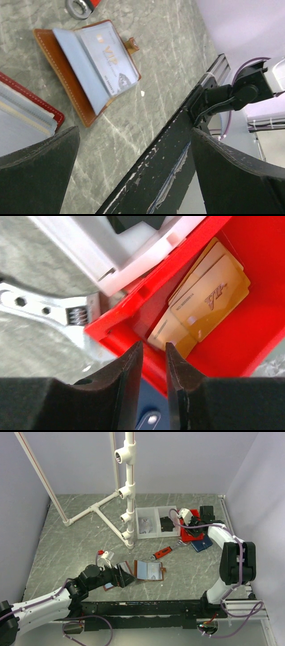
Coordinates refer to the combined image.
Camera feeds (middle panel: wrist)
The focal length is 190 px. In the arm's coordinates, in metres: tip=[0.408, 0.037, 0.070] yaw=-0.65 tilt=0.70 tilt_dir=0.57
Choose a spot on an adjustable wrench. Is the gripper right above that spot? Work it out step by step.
Adjustable wrench: at (44, 307)
Where the gripper would land: (140, 327)
Offset right in the image ≈ -0.086 m
Offset up in the image ≈ 0.026 m
Image right, in the arm's axes = (cos(yaw), sin(yaw)) = (cos(-0.65), sin(-0.65)) = (0.796, -0.605)
Image up, in the arm's axes = (-sin(yaw), cos(yaw)) = (0.605, 0.796)
Move = offset right × image right + offset up × image up = -0.086 × (0.796, -0.605) + 0.026 × (0.605, 0.796) = (-0.053, 0.073) m
Goal = tip + move = (0.408, 0.037) + (-0.053, 0.073) = (0.355, 0.110) m
Distance to move = √((-0.053)² + 0.073²) = 0.090 m
Lined up (within 0.02 m)? 0.090 ≥ 0.02, so no
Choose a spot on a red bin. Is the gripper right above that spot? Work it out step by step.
Red bin: at (280, 283)
Where the gripper would land: (140, 327)
Offset right in the image ≈ 0.138 m
Offset up in the image ≈ 0.047 m
Image right, in the arm's axes = (cos(yaw), sin(yaw)) = (cos(-0.65), sin(-0.65)) = (0.796, -0.605)
Image up, in the arm's axes = (-sin(yaw), cos(yaw)) = (0.605, 0.796)
Move = offset right × image right + offset up × image up = 0.138 × (0.796, -0.605) + 0.047 × (0.605, 0.796) = (0.138, -0.046) m
Goal = tip + move = (0.408, 0.037) + (0.138, -0.046) = (0.546, -0.009) m
Distance to move = √(0.138² + (-0.046)²) = 0.145 m
Lined up (within 0.02 m)? 0.145 ≥ 0.02, so no
